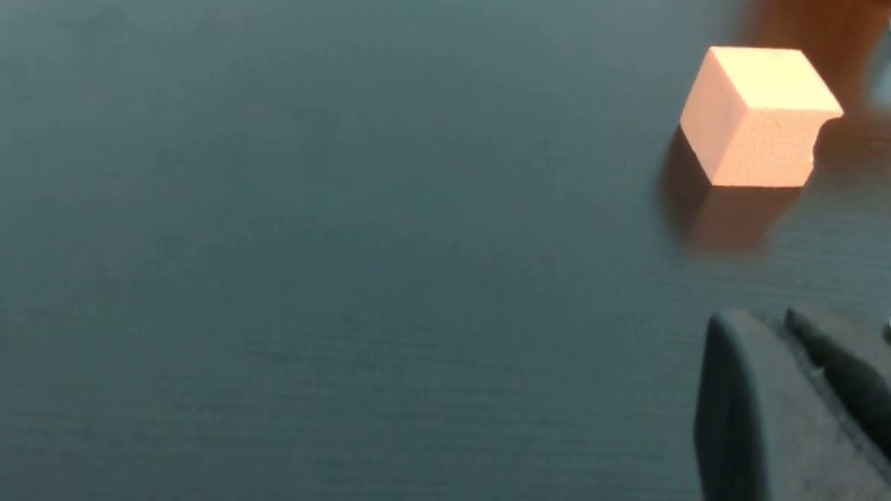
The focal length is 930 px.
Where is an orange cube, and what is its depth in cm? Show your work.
Location: (760, 105)
Endpoints: (683, 115), (828, 119)
Size in the image = sqrt((828 - 683)^2 + (119 - 115)^2) = 145 px
Actual size ≈ 5.1 cm
Distance from the camera = focal length * actual size / size in the image = 930 * 5.1 / 145 = 32.7 cm
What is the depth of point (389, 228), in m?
0.303
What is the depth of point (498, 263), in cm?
29.6
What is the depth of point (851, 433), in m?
0.082
